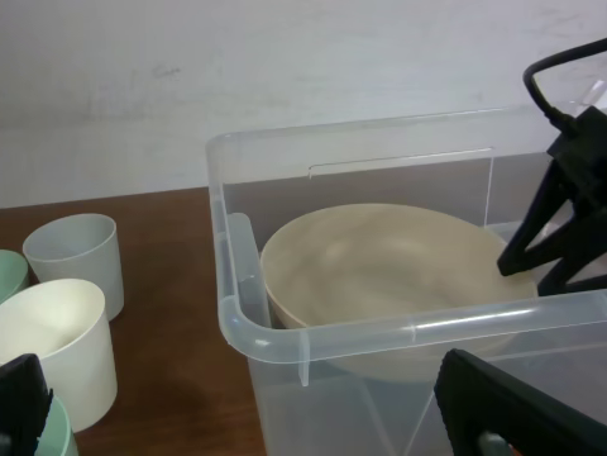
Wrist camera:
lateral gap to the cup near [86, 257] - Left: 5 inches
gap fingertips the container near [452, 164] - 16 inches
